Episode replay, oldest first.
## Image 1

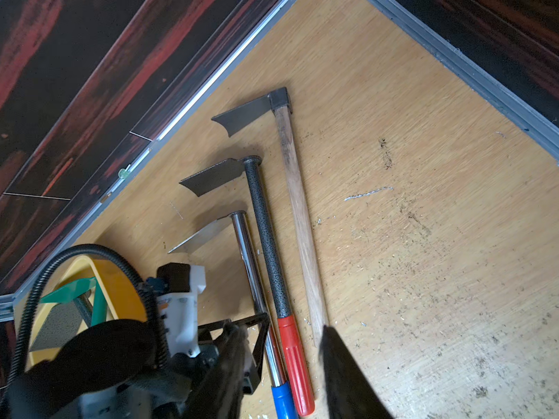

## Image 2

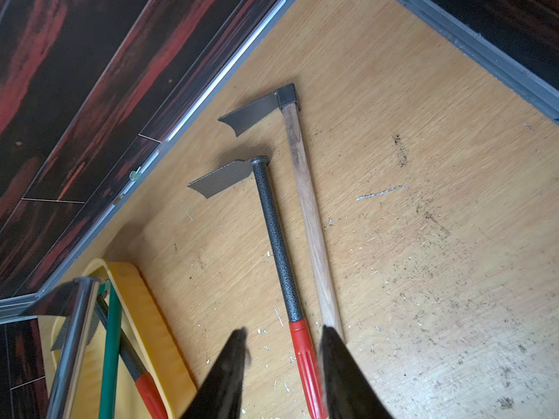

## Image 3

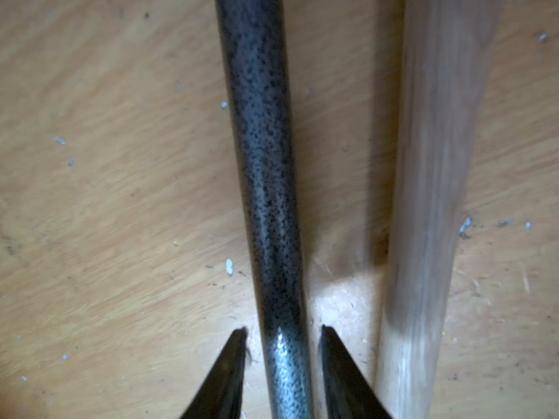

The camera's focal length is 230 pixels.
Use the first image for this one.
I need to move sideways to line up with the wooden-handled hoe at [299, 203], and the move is 3.0 cm right.
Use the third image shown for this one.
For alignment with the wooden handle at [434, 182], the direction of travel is right.
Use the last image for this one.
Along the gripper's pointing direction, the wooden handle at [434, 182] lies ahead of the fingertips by 1.4 cm.
